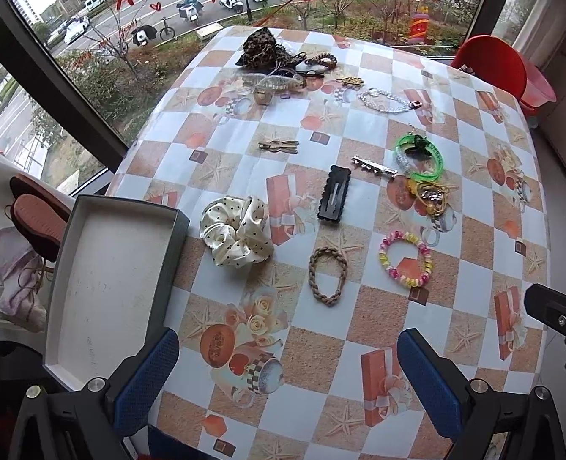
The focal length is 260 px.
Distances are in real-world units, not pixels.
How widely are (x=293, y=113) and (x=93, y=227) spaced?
0.36 metres

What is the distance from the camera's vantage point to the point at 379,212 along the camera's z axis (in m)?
0.31

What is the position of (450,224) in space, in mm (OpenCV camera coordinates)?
(224, -12, 299)

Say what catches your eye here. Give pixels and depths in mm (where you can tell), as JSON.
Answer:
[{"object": "braided brown band", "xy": [328, 275]}, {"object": "cream dotted scrunchie", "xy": [236, 231], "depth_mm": 300}, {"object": "black clip", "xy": [334, 193], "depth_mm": 322}, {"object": "pastel bead bracelet", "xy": [405, 259]}, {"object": "checked tablecloth", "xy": [368, 316], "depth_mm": 272}, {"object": "empty grey-rimmed box", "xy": [106, 278], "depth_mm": 304}]

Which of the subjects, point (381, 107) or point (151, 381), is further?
point (381, 107)

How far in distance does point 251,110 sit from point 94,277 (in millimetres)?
351

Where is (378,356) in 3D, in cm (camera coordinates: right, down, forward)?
(10.9, 14.1, 25.5)

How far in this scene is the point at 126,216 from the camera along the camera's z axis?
333 mm

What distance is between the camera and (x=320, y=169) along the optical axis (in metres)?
0.34

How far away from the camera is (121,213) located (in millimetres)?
335

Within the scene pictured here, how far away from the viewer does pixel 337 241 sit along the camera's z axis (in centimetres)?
30.4

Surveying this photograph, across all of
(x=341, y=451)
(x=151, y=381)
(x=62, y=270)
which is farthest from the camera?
(x=62, y=270)

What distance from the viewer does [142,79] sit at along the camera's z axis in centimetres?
124.2

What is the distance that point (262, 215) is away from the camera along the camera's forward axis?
301 millimetres

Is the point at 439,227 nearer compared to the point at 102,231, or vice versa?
the point at 439,227

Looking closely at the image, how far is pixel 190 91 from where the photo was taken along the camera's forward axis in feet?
1.36

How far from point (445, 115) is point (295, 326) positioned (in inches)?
16.77

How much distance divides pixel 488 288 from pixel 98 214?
1.923 feet
